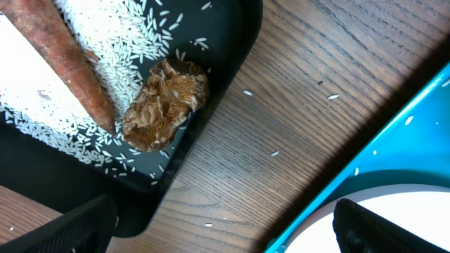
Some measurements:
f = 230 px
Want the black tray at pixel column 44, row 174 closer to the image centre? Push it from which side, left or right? left
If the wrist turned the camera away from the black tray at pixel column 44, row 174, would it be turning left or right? right
